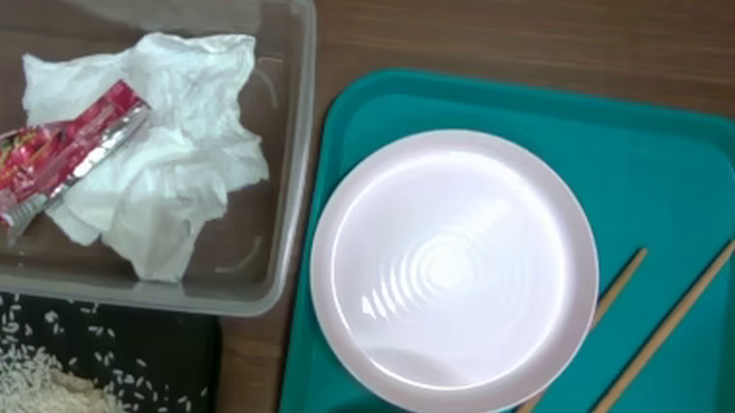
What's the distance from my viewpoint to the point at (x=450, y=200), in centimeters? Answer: Around 43.4 cm.
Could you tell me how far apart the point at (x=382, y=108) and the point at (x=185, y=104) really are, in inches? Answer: Estimated: 5.3 in.
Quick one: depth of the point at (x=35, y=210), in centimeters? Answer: 39.0 cm, roughly.
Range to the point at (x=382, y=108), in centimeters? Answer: The point at (x=382, y=108) sits about 44.1 cm away.
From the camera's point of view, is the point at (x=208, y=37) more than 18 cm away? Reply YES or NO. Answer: YES
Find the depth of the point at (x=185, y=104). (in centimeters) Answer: Approximately 40.6 cm.
